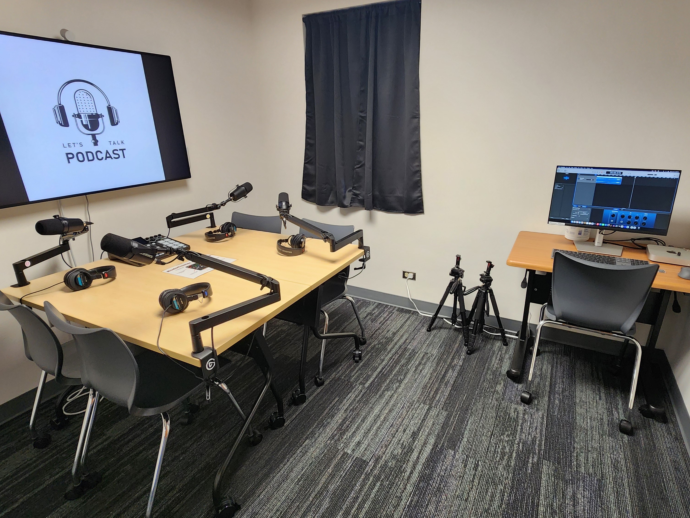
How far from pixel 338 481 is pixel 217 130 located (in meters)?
2.80

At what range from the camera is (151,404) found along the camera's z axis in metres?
1.56

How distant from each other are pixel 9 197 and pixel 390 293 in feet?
8.68

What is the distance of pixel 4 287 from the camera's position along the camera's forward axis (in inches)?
86.7

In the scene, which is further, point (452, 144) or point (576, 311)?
point (452, 144)

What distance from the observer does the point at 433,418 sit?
2.08m

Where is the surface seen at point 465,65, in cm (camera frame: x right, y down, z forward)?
(85, -135, 255)

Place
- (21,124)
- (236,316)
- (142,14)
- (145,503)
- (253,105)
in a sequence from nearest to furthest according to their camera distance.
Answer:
(236,316) → (145,503) → (21,124) → (142,14) → (253,105)

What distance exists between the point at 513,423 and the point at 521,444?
0.50 ft

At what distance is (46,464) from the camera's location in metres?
1.94

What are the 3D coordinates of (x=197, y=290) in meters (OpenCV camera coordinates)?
(-0.65, 0.14, 1.71)

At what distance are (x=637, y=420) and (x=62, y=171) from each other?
3.59 meters

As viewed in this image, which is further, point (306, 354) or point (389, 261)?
point (389, 261)

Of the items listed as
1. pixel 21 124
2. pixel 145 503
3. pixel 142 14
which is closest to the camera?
pixel 145 503

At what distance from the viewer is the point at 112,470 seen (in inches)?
73.6

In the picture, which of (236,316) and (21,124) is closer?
(236,316)

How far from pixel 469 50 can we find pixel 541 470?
8.46 feet

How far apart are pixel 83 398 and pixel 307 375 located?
134 centimetres

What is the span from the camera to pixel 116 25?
250 centimetres

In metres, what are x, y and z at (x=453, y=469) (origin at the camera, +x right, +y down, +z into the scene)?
(0.53, 1.02, 1.76)

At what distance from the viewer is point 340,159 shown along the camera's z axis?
3178 mm

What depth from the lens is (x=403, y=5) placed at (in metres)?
2.63

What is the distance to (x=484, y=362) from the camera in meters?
2.53
